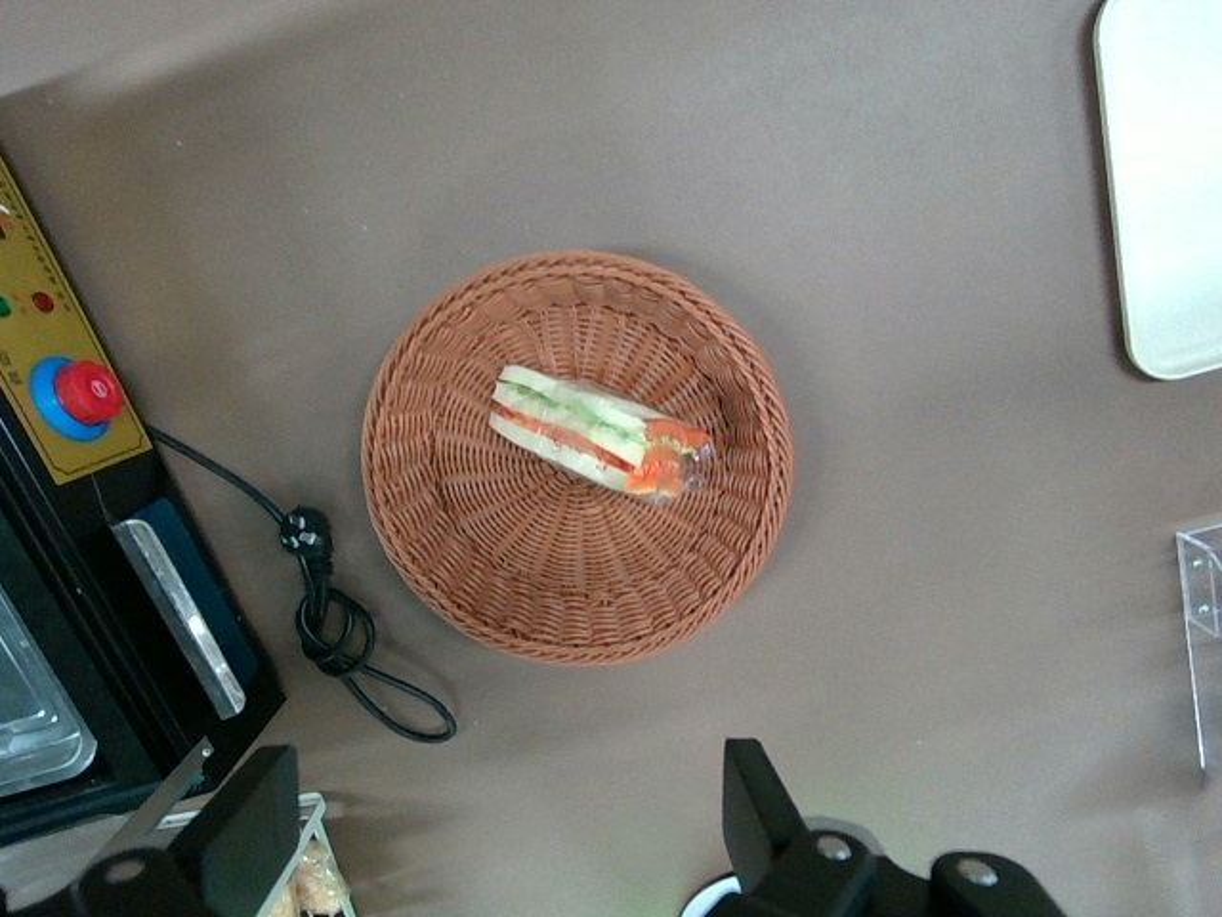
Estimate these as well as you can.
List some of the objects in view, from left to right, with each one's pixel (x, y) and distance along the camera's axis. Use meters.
1. brown wicker basket: [526, 556]; 0.564 m
2. wrapped sandwich: [610, 440]; 0.430 m
3. white tray: [1159, 62]; 0.475 m

